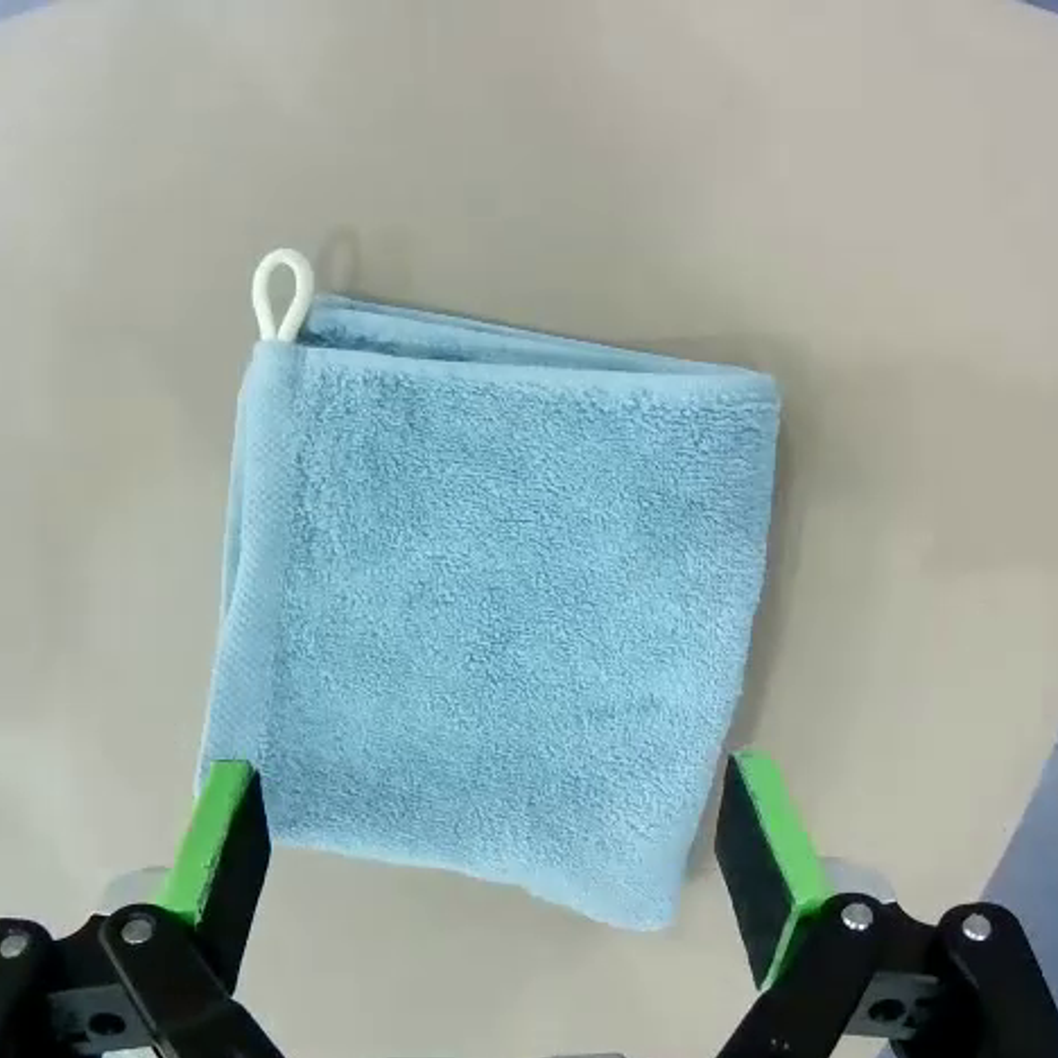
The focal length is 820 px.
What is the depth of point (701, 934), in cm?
25.7
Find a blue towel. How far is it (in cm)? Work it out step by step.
Location: (496, 548)
Edges: (433, 866), (529, 332)
Size in pixels = √((529 − 433)² + (866 − 332)²) = 543 px
Physical size ≈ 17.8 cm
Depth = focal length × physical size / size in pixels = 820 × 17.8 / 543 = 26.9 cm
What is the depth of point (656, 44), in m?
0.216
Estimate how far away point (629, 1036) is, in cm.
27.6
